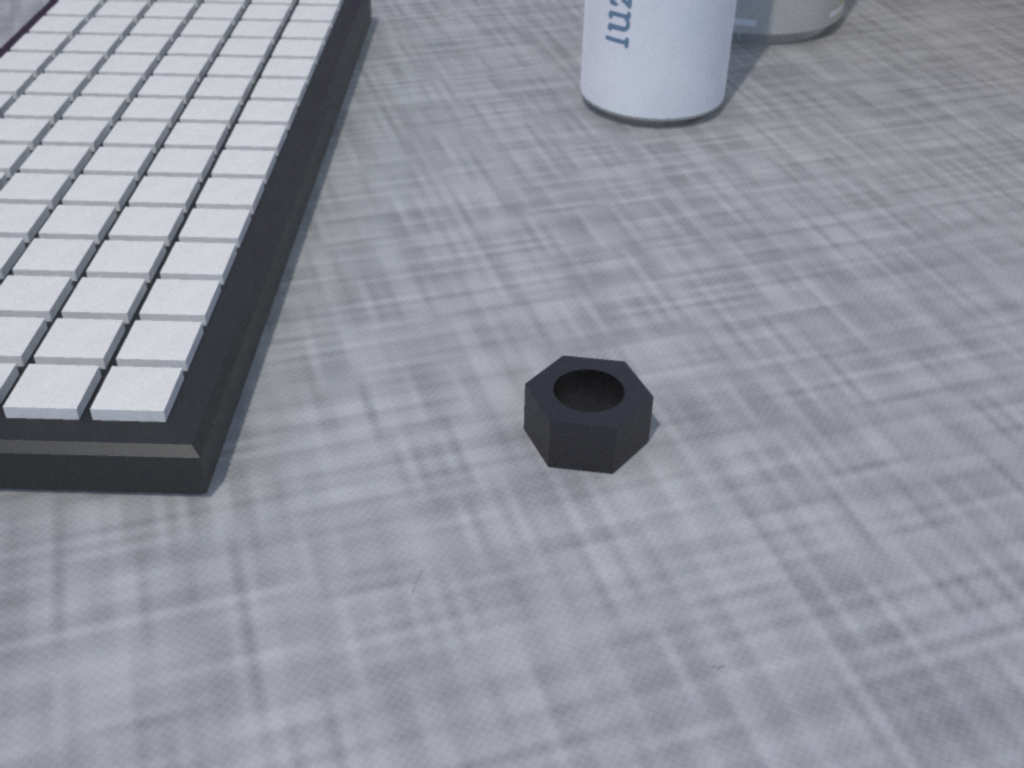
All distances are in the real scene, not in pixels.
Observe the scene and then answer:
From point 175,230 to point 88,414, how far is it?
0.081 meters

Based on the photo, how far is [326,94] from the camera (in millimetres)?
400

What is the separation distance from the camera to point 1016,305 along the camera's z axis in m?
0.324

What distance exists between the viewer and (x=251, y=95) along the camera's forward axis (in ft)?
1.280

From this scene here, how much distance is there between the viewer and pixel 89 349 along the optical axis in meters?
0.270

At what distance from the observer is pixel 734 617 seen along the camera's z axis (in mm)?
229

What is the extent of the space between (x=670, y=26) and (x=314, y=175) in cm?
12.9

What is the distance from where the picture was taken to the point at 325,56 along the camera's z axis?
1.403ft

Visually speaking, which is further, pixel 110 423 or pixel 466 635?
pixel 110 423

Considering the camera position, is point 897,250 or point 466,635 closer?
point 466,635

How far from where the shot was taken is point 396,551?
24.2 cm

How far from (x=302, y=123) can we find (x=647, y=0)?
121 mm

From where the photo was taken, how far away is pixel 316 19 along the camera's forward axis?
0.451 metres

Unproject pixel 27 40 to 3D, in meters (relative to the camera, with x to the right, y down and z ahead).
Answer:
(-0.178, -0.127, 0.428)

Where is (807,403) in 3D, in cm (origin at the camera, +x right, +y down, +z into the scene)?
(7.3, 0.5, 28.6)

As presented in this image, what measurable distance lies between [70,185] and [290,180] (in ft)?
0.210

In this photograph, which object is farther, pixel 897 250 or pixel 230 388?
pixel 897 250
